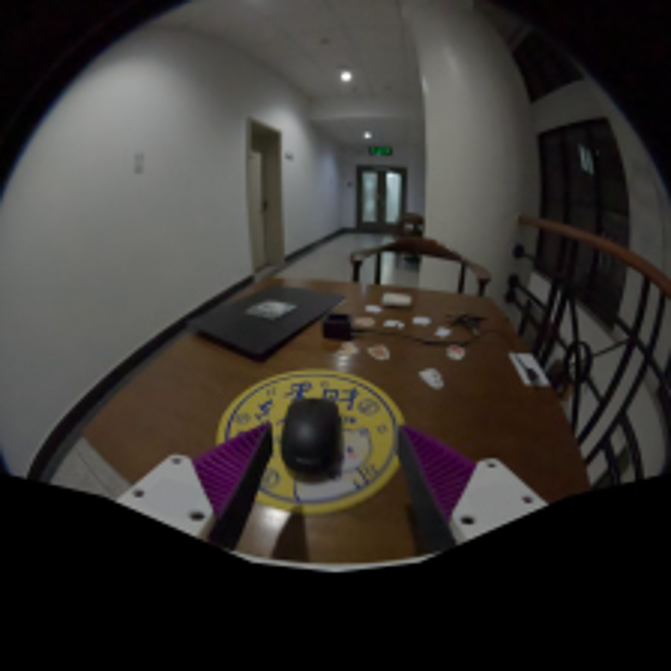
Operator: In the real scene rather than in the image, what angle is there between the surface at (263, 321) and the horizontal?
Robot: 1 deg
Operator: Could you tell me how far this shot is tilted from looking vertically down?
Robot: 60 deg
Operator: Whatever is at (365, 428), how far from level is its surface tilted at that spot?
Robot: 1 deg
